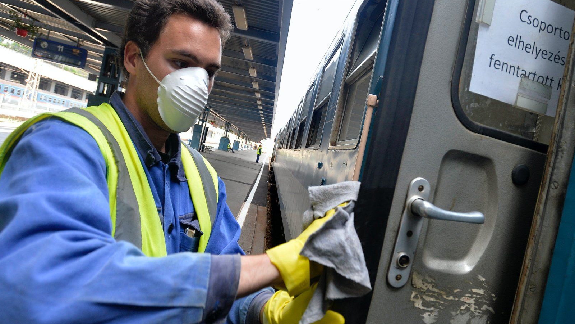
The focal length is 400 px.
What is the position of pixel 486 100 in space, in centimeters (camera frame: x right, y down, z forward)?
(65, -20, 130)

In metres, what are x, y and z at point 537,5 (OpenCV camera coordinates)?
(0.82, -0.51, 1.30)

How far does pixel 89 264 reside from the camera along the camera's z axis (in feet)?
2.55

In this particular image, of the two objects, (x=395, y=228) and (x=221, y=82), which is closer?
(x=395, y=228)

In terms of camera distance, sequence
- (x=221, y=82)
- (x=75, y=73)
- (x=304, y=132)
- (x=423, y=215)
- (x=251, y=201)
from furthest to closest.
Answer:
(x=75, y=73) > (x=221, y=82) > (x=251, y=201) > (x=304, y=132) > (x=423, y=215)

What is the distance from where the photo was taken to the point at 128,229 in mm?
1089

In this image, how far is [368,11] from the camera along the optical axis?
2.16 meters

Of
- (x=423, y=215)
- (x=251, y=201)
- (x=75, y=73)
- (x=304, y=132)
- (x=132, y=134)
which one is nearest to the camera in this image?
(x=423, y=215)

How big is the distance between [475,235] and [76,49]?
51.3 ft

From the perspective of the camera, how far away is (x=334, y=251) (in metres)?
0.92

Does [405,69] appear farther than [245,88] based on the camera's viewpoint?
No

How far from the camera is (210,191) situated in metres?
1.66

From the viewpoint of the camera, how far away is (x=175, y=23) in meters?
1.51

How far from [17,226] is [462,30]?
1.31m

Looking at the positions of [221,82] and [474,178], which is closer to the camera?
[474,178]

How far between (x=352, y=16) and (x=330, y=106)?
0.58 meters

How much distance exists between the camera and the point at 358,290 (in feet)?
3.08

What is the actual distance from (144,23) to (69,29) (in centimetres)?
1455

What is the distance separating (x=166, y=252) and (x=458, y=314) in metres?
0.97

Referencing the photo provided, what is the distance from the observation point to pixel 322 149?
261 centimetres

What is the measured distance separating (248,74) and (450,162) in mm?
15190

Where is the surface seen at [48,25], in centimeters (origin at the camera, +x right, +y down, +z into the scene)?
(-814, -465, 1368)

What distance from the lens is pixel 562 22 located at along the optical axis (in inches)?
52.6
